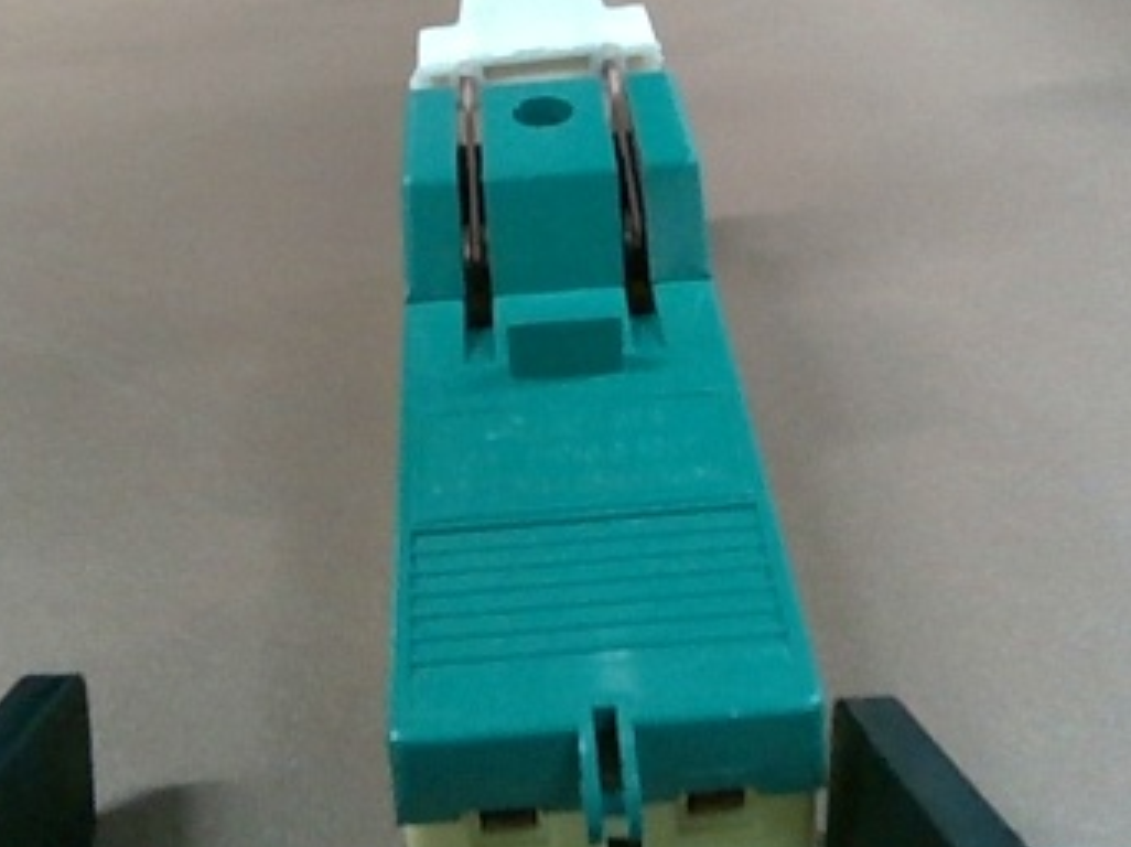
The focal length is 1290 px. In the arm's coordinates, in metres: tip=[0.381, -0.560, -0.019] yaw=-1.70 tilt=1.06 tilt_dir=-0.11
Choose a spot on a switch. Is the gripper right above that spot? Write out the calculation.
Switch: pixel (590, 451)
Spot straight below the gripper: (465, 754)
Error right in the picture: about 0.018 m
Error up in the picture: about 0.012 m
Picture right, in the arm's axes = (cos(yaw), sin(yaw)) = (cos(-1.70), sin(-1.70)) = (-0.129, -0.992)
Picture up, in the arm's axes = (-sin(yaw), cos(yaw)) = (0.992, -0.129)
Move = error right * picture right + error up * picture up = 0.018 * (-0.129, -0.992) + 0.012 * (0.992, -0.129) = (0.010, -0.019) m
Target = tip + move = (0.381, -0.560) + (0.010, -0.019) = (0.391, -0.579) m
Length of the move = sqrt(0.010^2 + (-0.019)^2) = 0.021 m
Lined up (within 0.02 m)? 0.021 >= 0.02, so no
